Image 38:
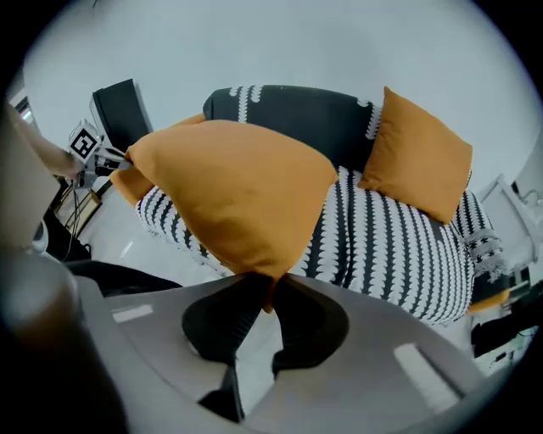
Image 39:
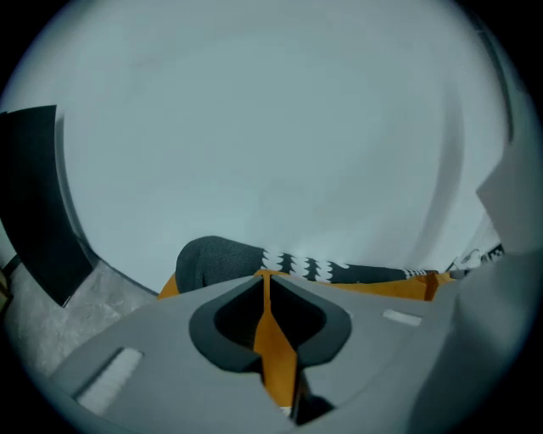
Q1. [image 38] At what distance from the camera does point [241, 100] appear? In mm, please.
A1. I'd say 449 millimeters.

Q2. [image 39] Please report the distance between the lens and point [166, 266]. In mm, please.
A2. 297 millimeters from the camera.

